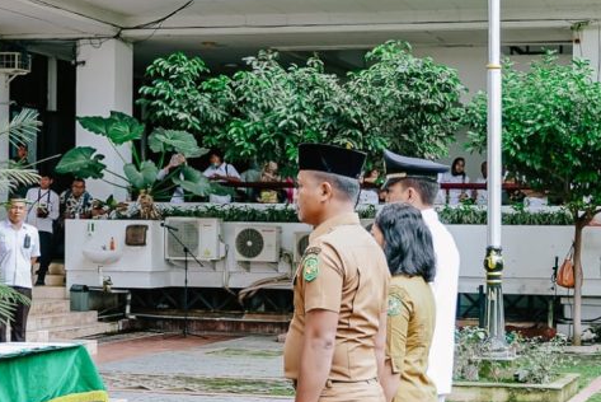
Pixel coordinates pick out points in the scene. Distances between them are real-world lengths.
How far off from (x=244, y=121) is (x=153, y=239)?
2.89m

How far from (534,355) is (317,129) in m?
5.91

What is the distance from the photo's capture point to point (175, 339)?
19499 mm

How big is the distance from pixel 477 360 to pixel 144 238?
857 centimetres

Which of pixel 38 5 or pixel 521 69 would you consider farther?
pixel 521 69

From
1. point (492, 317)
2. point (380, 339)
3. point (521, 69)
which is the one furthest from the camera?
point (521, 69)

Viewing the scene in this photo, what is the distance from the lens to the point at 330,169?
5101 millimetres

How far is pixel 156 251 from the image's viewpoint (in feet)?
68.1

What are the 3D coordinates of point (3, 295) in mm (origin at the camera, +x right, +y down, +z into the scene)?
(-2663, 856, 11684)

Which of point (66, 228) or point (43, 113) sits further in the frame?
point (43, 113)

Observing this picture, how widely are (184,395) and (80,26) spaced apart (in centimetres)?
1059

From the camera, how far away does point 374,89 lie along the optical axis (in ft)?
58.8

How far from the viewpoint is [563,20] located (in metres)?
21.2

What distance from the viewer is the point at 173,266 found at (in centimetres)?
2114

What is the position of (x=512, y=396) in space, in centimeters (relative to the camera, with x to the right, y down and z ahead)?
(211, 194, 1253)

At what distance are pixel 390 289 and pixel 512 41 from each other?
18.0 m

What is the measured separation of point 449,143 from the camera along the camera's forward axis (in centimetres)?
1885

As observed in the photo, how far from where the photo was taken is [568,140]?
17052 millimetres

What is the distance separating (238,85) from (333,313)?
1423 centimetres

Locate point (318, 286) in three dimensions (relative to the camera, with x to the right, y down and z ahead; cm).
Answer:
(7, 32, 478)

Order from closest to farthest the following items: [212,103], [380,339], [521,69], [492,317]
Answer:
[380,339] < [492,317] < [212,103] < [521,69]

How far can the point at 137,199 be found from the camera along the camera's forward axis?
21509 millimetres

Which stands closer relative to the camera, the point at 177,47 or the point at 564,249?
the point at 564,249
